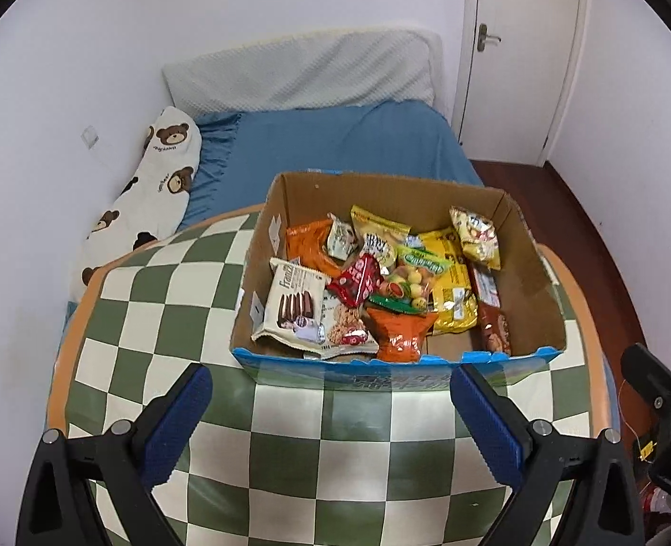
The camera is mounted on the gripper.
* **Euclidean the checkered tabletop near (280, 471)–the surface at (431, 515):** 18.2 cm
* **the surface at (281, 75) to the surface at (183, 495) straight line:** 162.9 cm
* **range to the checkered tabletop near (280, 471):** 26.1 cm
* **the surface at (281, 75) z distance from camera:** 123.9 cm
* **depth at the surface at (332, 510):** 24.2 cm
